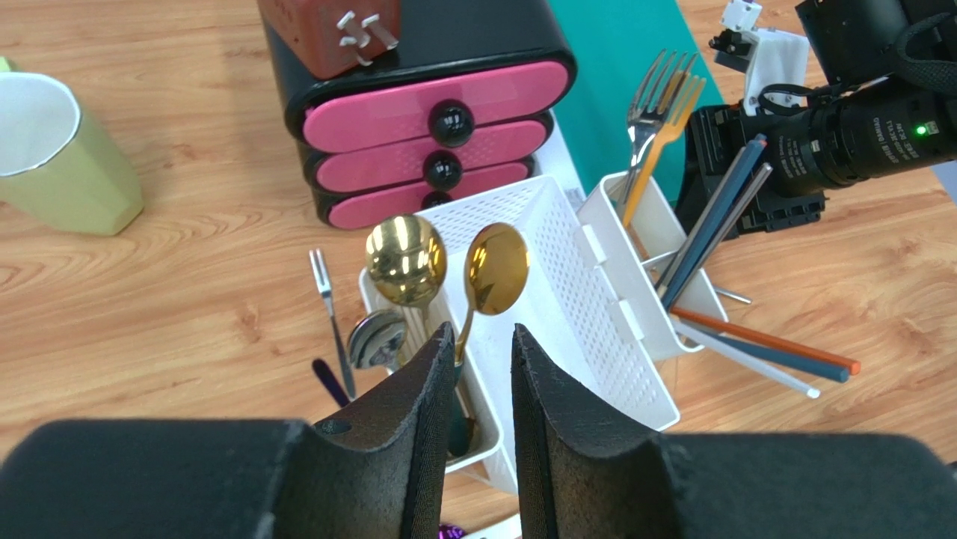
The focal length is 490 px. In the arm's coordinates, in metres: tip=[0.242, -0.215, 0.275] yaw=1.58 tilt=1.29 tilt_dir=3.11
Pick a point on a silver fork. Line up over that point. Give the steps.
Silver fork: at (320, 272)
Spot straight below the gripper: (432, 428)
Error right in the picture ≈ -0.105 m
Error up in the picture ≈ 0.127 m
Picture right, in the arm's axes = (cos(yaw), sin(yaw)) = (cos(1.58), sin(1.58)) = (-0.009, 1.000)
Picture up, in the arm's axes = (-sin(yaw), cos(yaw)) = (-1.000, -0.009)
Move = error right × picture right + error up × picture up = -0.105 × (-0.009, 1.000) + 0.127 × (-1.000, -0.009) = (-0.126, -0.106) m
Goal = tip + move = (0.242, -0.215) + (-0.126, -0.106) = (0.116, -0.321) m
Length of the move = √((-0.126)² + (-0.106)²) = 0.165 m
Lined up before the move (within 0.02 m)? 0.165 ≥ 0.02, so no
